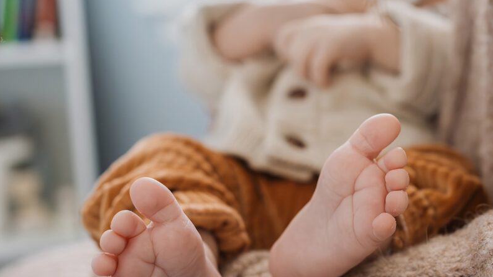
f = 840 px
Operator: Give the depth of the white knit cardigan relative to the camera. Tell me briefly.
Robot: Approximately 67.4 cm.
